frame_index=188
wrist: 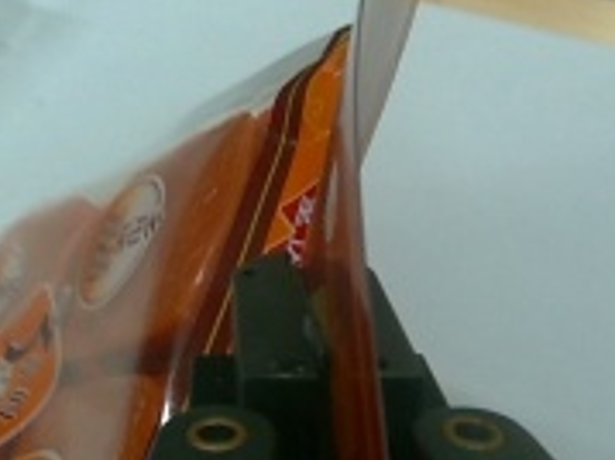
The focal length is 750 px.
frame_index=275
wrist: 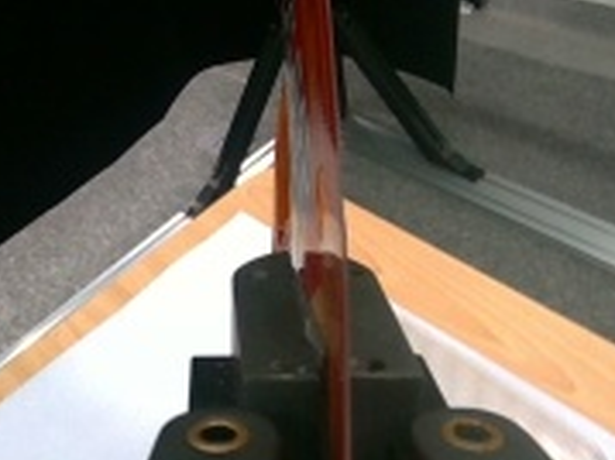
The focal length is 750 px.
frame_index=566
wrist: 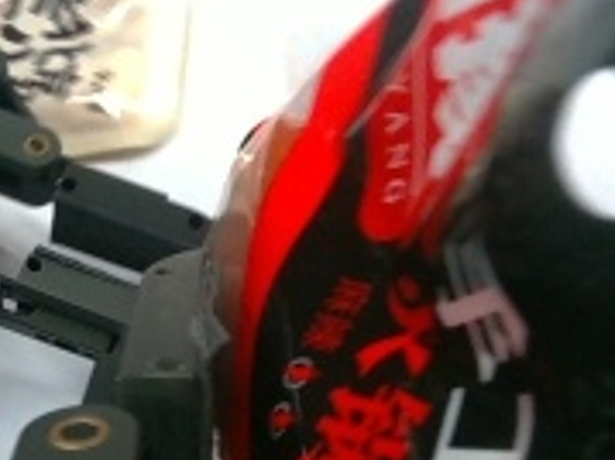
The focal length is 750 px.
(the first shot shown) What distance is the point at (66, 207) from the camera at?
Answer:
Somewhere near 30.3 cm.
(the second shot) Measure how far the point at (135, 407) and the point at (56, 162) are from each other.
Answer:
Best guess: 99.2 cm.
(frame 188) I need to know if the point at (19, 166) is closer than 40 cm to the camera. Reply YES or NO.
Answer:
YES
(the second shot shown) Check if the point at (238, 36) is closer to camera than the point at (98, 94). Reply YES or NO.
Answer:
NO
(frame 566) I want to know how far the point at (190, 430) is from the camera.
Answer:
Roughly 8.1 cm.
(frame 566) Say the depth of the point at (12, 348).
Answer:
Close to 19.7 cm.
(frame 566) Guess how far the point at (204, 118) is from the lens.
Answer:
Roughly 21.2 cm.
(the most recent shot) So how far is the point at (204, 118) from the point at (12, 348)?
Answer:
That's roughly 8.4 cm.
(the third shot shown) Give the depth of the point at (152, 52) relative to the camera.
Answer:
I'd estimate 22.1 cm.
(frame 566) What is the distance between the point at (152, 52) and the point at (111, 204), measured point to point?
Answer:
Best guess: 8.3 cm.
